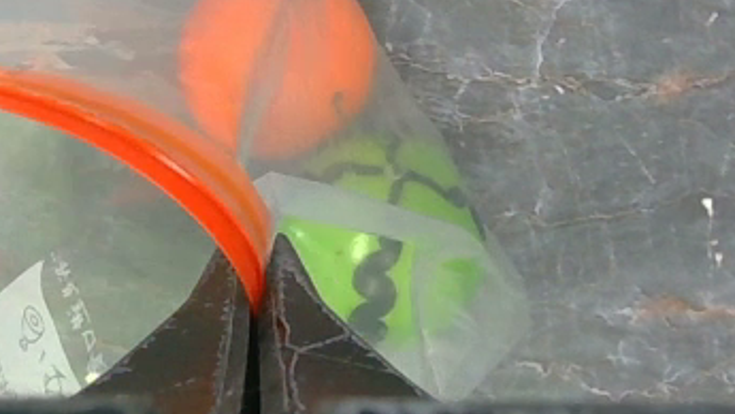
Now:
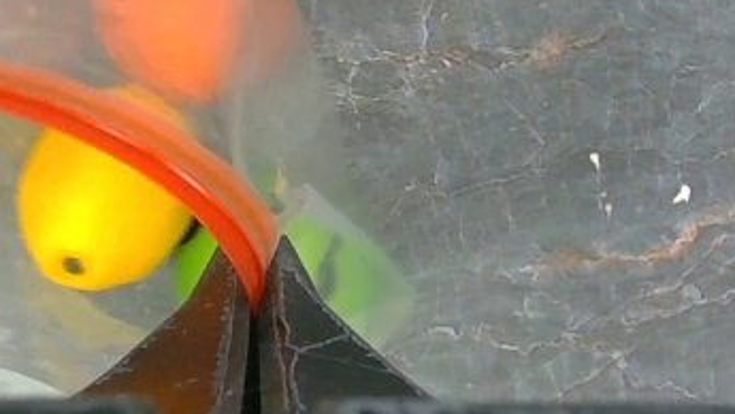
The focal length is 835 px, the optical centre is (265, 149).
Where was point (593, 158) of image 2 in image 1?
[706, 204]
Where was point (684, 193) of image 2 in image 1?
out of view
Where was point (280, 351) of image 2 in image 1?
on the gripper
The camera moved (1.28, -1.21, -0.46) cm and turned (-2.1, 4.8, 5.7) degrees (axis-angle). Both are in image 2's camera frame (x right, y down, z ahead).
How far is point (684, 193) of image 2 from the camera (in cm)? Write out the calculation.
Same point in image 1: out of view, so can't triangulate
Depth ≈ 39.9 cm
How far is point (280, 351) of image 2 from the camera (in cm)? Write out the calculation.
Same point in image 1: it moves with the camera, so can't triangulate
Depth ≈ 9.3 cm
